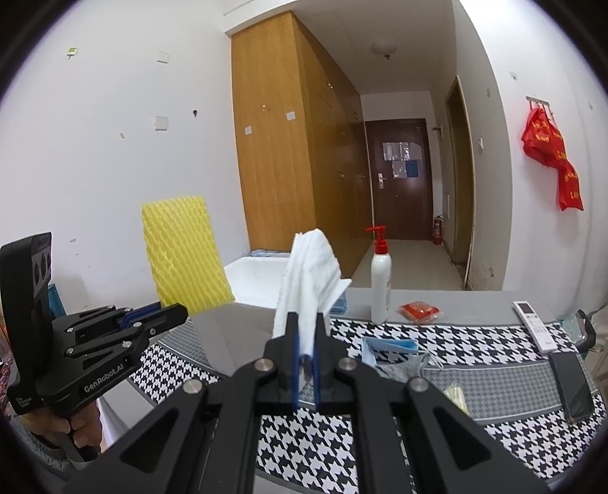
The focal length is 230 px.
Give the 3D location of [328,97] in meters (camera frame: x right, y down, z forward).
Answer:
(0.226, -1.477, 1.757)

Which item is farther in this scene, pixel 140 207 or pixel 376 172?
pixel 376 172

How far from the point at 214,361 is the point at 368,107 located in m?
4.11

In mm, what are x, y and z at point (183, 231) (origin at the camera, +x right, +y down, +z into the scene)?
(-109, -24, 189)

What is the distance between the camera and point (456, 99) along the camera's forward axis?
1.57 metres

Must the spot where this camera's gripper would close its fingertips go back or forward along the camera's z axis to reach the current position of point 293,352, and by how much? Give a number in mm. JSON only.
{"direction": "back", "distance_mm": 44}

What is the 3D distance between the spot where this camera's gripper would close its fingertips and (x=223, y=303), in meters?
0.10

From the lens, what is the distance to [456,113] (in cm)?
182.1

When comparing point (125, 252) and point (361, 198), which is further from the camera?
point (361, 198)

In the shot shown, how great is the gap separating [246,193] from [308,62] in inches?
47.14

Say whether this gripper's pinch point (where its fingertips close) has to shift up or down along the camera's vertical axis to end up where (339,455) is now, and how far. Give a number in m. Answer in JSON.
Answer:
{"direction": "down", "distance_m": 0.196}

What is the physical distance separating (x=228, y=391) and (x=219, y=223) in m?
1.58

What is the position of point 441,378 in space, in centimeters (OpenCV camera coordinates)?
(21.4, 18.6, 28.1)

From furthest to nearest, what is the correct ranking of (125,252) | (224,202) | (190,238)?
(224,202) > (125,252) > (190,238)

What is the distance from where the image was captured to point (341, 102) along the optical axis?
2.13 metres

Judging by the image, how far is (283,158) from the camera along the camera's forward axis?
4.879 ft

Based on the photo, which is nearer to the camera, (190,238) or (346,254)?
(190,238)

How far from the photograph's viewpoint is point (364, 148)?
3270mm

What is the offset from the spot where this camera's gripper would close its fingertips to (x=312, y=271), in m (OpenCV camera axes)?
(0.004, -0.028, 0.020)

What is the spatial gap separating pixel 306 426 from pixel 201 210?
291 mm

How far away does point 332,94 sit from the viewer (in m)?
1.84

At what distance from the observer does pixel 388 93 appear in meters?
2.96

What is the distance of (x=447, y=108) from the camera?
1.87m

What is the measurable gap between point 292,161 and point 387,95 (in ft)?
9.65

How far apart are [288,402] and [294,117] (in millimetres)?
1622

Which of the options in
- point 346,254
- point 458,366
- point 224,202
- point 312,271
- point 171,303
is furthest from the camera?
point 346,254

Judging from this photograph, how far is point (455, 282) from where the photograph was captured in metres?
2.04
